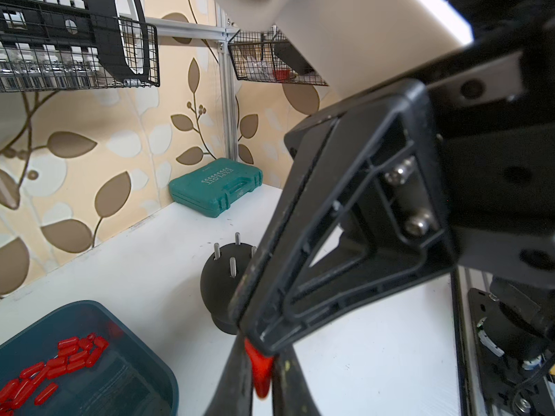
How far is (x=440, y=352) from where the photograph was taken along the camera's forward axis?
37.0 cm

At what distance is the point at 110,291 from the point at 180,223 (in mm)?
220

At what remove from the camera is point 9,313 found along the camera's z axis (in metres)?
0.371

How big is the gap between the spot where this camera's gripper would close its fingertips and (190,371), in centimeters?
30.6

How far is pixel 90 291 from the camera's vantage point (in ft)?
1.368

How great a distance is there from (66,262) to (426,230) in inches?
26.32

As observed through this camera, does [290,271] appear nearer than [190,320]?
Yes

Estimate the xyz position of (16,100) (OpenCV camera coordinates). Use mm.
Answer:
(-440, -171, 362)

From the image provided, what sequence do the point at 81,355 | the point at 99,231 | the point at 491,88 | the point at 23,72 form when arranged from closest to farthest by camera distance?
the point at 491,88
the point at 23,72
the point at 81,355
the point at 99,231

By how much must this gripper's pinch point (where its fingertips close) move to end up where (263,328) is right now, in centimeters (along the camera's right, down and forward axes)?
(0.1, -1.2, -1.8)

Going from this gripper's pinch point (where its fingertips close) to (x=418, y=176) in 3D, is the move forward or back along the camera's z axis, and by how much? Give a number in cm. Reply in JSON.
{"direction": "back", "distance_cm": 2.1}

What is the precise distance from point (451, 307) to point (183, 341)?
1.534ft

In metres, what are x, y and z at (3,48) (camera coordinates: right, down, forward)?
(-0.307, -0.167, 0.240)

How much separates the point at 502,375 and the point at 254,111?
2.618 ft

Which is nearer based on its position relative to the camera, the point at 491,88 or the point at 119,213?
the point at 491,88

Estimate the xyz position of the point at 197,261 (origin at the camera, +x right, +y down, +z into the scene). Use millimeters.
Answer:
(-174, 110, 494)

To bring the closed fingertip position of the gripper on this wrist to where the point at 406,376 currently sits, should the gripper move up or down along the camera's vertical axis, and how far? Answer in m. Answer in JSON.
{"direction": "down", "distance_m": 0.172}

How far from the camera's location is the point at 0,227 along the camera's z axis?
38.1 cm

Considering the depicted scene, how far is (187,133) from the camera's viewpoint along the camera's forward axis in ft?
2.283

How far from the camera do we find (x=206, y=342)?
14.03 inches

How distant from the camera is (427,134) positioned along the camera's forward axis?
7.1 centimetres

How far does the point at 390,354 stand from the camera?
14.28 inches

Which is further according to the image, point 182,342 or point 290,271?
point 182,342

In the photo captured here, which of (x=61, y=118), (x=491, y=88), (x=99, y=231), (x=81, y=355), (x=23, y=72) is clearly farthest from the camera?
(x=99, y=231)

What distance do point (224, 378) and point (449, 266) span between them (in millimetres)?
85

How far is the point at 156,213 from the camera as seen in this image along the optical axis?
24.95 inches

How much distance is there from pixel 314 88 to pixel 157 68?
16.78 inches
